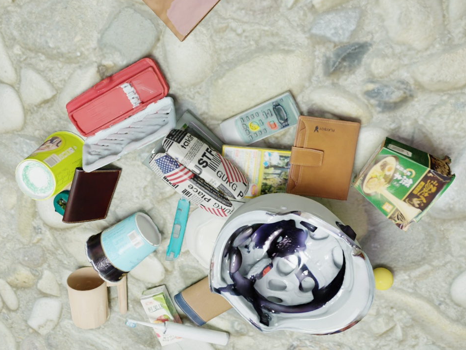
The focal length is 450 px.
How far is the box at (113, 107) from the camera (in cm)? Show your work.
Opposite edges: (77, 131), (169, 86)
Real span across the line of sight: about 18.2 cm
Apparent span = sqrt((169 - 77)^2 + (131 - 86)^2) = 102 px
Distance from the camera = focal length * real span / apparent span = 450 * 18.2 / 102 = 80.3 cm
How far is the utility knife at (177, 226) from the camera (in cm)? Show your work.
Opposite edges: (185, 199), (170, 261)
Real span across the line of sight: about 12.4 cm
Apparent span = sqrt((185 - 170)^2 + (261 - 199)^2) = 64 px
Distance from the camera = focal length * real span / apparent span = 450 * 12.4 / 64 = 87.2 cm
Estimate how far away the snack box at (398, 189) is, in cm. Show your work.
Opposite edges: (448, 156), (391, 221)
Real span across the line of sight: about 13.5 cm
Apparent span = sqrt((448 - 391)^2 + (221 - 156)^2) = 86 px
Distance from the camera = focal length * real span / apparent span = 450 * 13.5 / 86 = 70.6 cm
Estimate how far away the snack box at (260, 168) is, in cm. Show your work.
Opposite edges: (222, 154), (290, 154)
Real span across the line of sight: about 11.8 cm
Apparent span = 290 - 222 = 68 px
Distance from the camera = focal length * real span / apparent span = 450 * 11.8 / 68 = 78.1 cm
